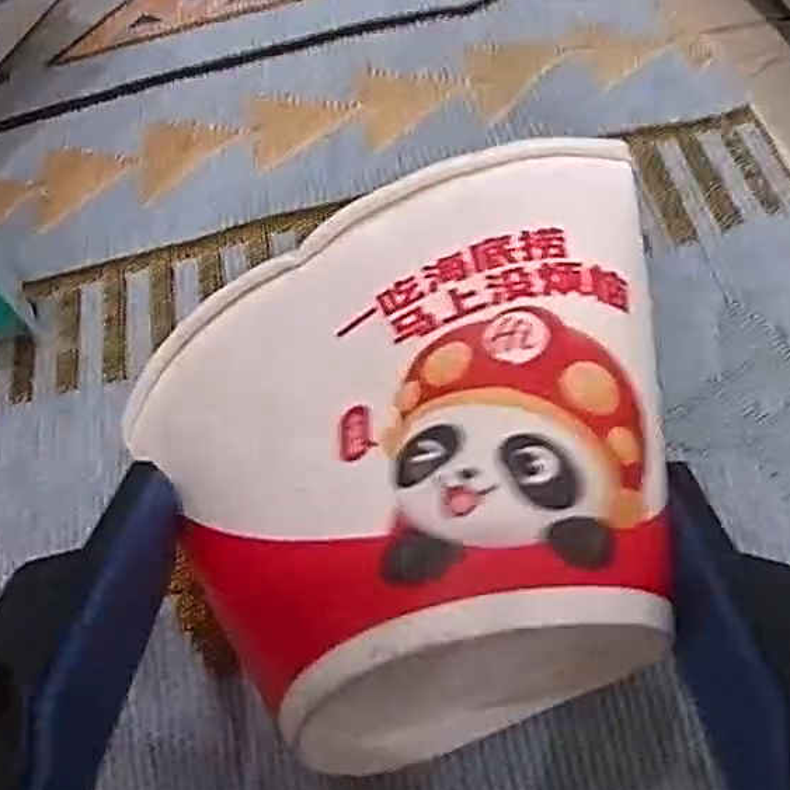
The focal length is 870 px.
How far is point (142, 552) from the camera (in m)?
0.099
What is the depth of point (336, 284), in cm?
11.8
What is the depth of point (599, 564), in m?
0.091
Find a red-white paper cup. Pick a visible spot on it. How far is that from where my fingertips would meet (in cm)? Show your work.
Where the fingertips would meet: at (423, 509), depth ≈ 12.9 cm
Red-white paper cup: at (406, 434), depth ≈ 10.1 cm
Ahead = object depth - fingertip depth = 10.1 - 12.9 = -2.8 cm
Right of the fingertips ≈ -0.2 cm
Down from the fingertips ≈ -1.7 cm
Total distance = sqrt(ahead^2 + right^2 + down^2) = sqrt((-2.8)^2 + (-0.2)^2 + (-1.7)^2) = 3.3 cm
